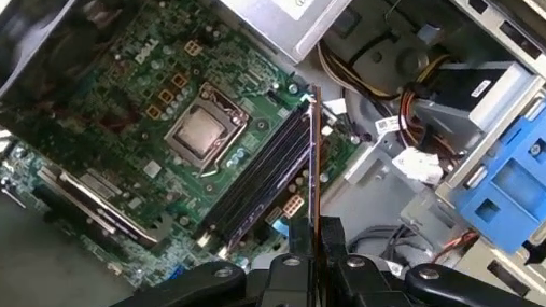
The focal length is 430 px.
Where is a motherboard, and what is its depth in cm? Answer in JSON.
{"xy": [173, 151], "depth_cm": 38.4}
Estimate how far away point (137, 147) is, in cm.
38.7
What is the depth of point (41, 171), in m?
0.377
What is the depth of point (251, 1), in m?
0.235
